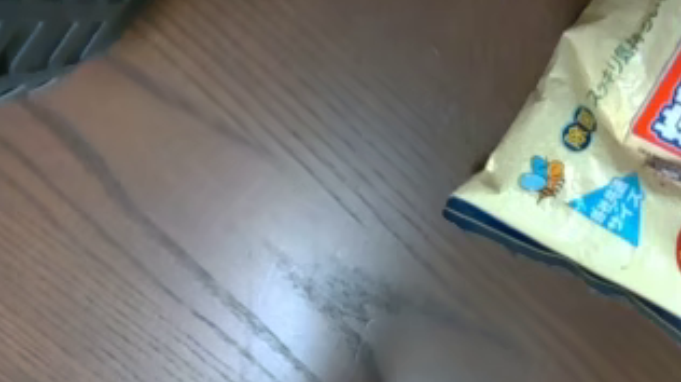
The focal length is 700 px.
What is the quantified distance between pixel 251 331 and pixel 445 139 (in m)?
0.133

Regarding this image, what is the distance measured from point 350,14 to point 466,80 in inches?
2.33

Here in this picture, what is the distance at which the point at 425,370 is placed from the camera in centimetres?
33.4

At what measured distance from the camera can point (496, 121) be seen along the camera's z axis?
30.5 centimetres

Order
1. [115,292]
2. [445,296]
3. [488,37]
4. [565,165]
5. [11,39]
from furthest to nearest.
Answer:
[115,292], [445,296], [488,37], [565,165], [11,39]

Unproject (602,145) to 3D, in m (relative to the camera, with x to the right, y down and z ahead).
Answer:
(0.103, -0.018, 0.265)

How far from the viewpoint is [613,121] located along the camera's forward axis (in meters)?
0.266

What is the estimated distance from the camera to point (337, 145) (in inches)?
12.73

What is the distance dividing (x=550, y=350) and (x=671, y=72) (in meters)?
0.140

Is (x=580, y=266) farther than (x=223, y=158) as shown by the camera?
No

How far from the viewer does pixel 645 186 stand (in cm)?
26.4

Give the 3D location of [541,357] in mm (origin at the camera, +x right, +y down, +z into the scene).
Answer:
(95, 78, 320)

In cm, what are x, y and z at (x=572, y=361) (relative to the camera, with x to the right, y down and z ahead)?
(10.9, 8.0, 31.7)

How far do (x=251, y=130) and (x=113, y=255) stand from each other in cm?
9.5

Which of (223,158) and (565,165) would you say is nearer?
(565,165)

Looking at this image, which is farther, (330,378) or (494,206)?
(330,378)

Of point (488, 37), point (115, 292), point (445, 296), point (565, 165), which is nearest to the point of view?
point (565, 165)

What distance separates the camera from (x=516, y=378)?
0.325 metres

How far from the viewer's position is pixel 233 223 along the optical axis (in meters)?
0.341

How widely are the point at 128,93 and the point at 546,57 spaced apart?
0.192 metres

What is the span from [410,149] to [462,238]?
0.047 metres

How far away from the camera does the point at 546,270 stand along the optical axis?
0.313 m

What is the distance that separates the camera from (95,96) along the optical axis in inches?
13.54
